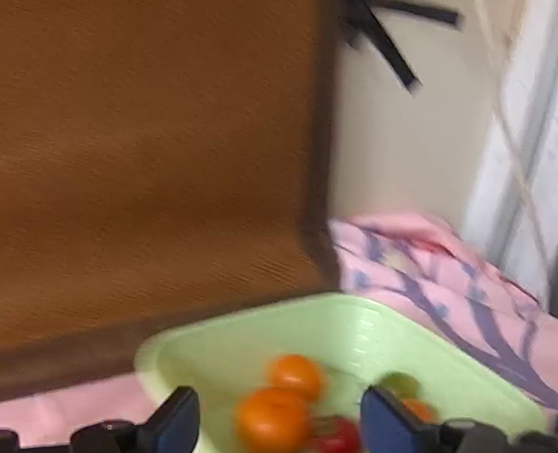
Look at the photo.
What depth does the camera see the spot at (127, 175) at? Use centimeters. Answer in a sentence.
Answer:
The spot at (127, 175) lies at roughly 37.5 cm from the camera.
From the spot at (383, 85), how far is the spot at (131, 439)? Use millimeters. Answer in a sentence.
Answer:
A string stretched from the spot at (383, 85) to the spot at (131, 439) would measure 457 mm.
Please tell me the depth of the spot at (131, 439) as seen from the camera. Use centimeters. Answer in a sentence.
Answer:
In camera coordinates, the spot at (131, 439) has a depth of 10.1 cm.
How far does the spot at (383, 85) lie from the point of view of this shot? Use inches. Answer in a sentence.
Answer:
The spot at (383, 85) appears at a camera distance of 19.7 in.
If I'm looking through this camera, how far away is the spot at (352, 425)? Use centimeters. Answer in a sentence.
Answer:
The camera is separated from the spot at (352, 425) by 27.0 cm.
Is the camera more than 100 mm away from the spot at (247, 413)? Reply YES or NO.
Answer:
YES
